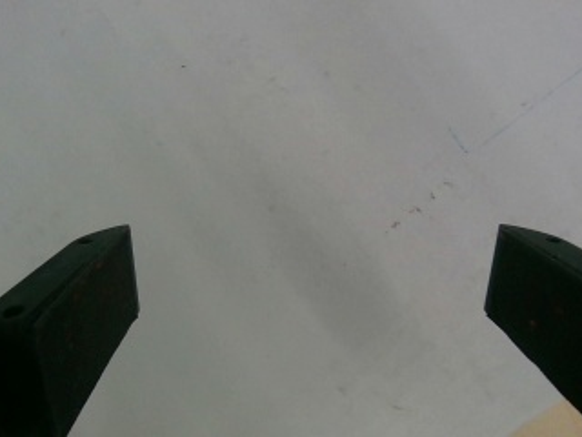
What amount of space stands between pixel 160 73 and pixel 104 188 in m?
0.058

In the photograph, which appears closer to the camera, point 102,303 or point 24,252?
point 102,303

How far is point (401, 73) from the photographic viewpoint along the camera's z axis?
17.7 centimetres

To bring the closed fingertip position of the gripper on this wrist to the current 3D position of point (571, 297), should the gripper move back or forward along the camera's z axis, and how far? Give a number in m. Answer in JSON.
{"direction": "back", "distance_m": 0.038}

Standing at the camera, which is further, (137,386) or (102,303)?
(137,386)

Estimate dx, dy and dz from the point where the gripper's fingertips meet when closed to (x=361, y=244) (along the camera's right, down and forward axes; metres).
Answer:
(0.028, 0.006, 0.071)

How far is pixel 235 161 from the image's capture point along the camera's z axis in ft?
0.588

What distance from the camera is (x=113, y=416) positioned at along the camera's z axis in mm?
189

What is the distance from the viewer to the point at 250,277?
18.4 cm

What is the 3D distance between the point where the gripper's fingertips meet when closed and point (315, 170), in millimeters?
74

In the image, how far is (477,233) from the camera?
0.184m

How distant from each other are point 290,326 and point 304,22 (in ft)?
0.453

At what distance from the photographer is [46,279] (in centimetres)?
6.8

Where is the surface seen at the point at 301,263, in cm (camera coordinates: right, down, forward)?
(0.4, 2.1, 18.4)

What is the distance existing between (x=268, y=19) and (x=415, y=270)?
131 mm

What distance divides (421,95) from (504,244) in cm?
10.4

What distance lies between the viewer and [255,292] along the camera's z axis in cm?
18.5

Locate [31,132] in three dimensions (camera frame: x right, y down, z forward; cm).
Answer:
(-11.9, -4.0, 17.7)

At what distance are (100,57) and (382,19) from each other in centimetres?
12.7

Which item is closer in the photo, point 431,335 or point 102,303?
point 102,303

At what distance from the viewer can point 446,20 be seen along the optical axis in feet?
0.575

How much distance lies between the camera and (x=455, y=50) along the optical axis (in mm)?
176

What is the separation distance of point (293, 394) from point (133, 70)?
6.60 inches

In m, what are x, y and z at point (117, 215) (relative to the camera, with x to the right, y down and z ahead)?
(-0.081, -0.001, 0.181)

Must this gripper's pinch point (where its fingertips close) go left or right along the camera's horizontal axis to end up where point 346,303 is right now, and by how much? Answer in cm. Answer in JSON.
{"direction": "right", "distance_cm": 2.1}
